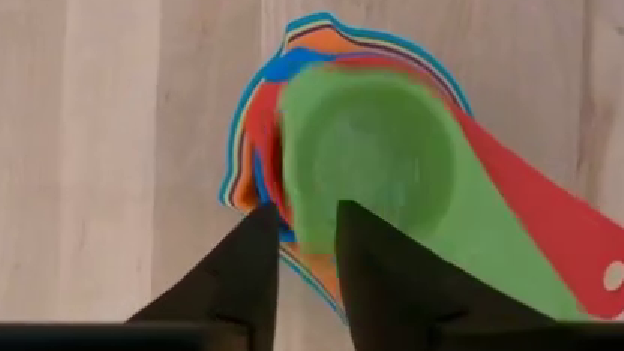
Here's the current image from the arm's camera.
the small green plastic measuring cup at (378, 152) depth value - 13.9 centimetres
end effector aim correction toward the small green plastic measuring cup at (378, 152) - 2.2 centimetres right, 0.6 centimetres up
